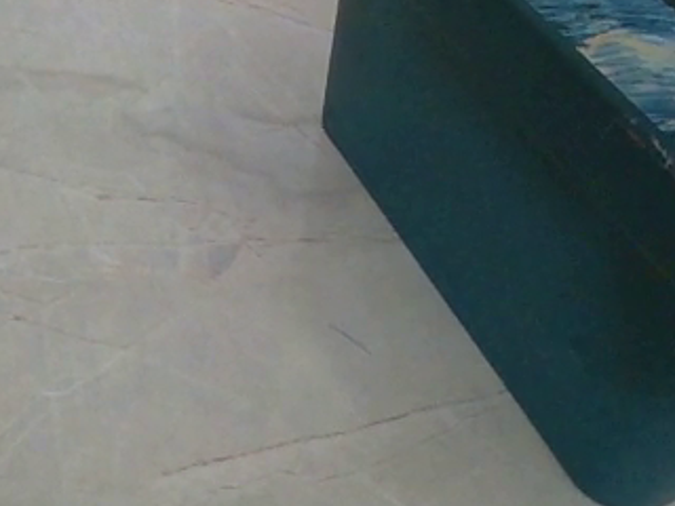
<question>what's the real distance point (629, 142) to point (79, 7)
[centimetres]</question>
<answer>The distance is about 18 centimetres.</answer>
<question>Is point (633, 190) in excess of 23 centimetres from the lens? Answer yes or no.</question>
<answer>No</answer>
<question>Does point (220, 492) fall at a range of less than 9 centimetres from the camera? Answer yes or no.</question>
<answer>No</answer>
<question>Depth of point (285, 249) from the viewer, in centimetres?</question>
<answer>Around 19 centimetres.</answer>
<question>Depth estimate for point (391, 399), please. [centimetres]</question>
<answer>17 centimetres.</answer>
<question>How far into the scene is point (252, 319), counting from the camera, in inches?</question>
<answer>Roughly 7 inches from the viewpoint.</answer>
